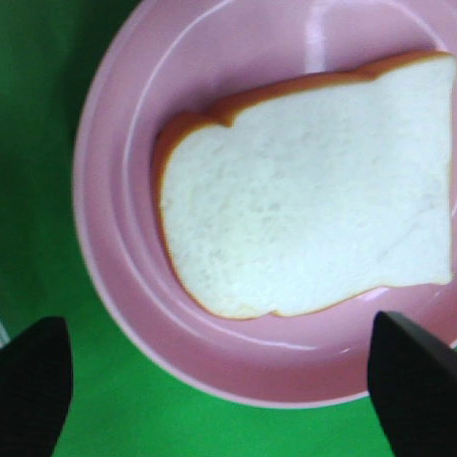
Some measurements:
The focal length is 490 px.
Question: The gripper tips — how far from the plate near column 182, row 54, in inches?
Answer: I estimate 4.4 inches.

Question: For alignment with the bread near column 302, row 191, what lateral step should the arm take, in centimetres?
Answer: That's 3.5 centimetres to the right.

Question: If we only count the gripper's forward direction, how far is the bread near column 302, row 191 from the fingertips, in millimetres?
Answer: About 89 millimetres.

